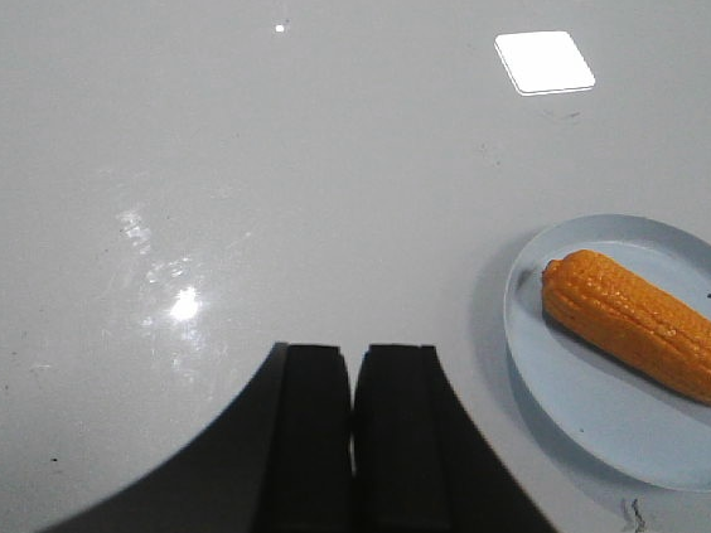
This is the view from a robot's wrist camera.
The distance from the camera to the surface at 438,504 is 0.075 metres.
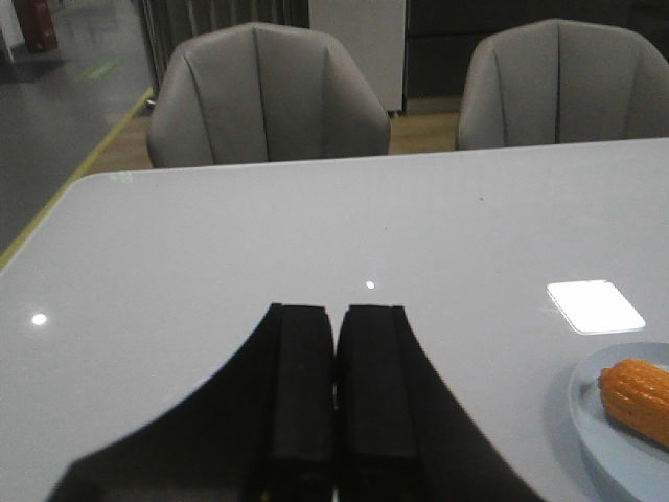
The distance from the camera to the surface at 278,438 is 0.074 metres.
